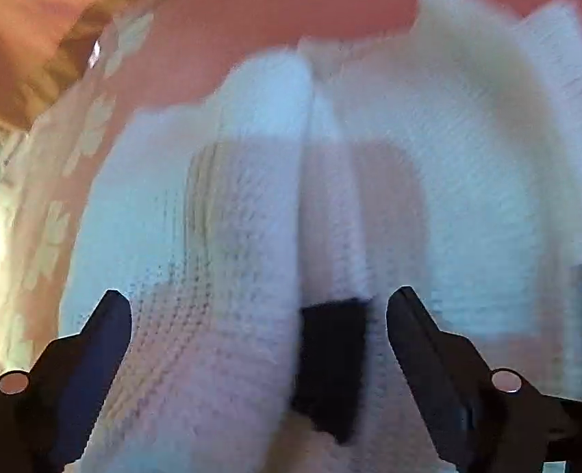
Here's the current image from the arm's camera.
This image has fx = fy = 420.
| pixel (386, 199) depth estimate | 15.8 cm |
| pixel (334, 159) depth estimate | 17.6 cm |
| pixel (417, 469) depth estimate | 11.0 cm |
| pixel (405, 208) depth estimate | 15.3 cm |
